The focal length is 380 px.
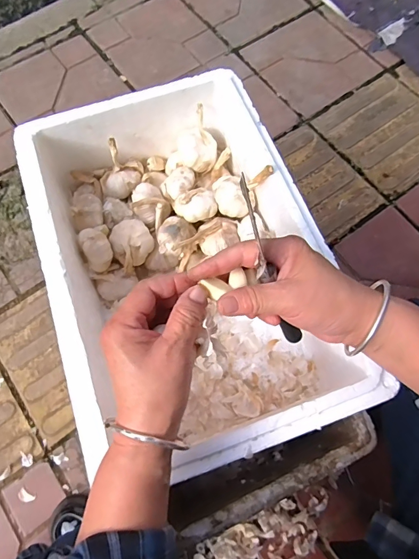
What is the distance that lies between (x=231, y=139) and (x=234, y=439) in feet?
1.30

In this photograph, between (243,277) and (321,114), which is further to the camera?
(321,114)

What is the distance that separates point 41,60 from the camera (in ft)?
3.46

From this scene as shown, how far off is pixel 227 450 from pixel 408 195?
83.2cm

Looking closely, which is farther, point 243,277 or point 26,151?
point 26,151

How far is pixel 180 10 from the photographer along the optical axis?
44.21 inches

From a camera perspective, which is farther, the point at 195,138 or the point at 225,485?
the point at 225,485

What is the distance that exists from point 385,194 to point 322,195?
16.3cm

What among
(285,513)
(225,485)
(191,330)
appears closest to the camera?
(191,330)

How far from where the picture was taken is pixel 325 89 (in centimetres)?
103.3

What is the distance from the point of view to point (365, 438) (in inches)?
19.76

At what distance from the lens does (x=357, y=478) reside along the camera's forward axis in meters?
0.72

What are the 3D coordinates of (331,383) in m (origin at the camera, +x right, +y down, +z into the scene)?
(0.155, 0.132, 0.488)

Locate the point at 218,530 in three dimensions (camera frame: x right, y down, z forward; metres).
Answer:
(0.011, 0.306, 0.468)

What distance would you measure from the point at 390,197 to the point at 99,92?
79.3 cm

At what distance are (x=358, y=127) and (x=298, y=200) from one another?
2.330 feet

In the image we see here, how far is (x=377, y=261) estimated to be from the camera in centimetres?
87.4

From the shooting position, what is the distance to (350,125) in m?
1.00

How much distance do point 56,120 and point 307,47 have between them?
0.92 m

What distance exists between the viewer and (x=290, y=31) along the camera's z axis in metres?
1.13

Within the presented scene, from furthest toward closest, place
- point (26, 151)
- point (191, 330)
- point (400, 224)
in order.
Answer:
1. point (400, 224)
2. point (26, 151)
3. point (191, 330)

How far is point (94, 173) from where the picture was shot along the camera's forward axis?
0.55 m

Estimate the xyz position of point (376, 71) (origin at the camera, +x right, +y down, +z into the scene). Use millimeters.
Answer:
(467, -580, 1075)
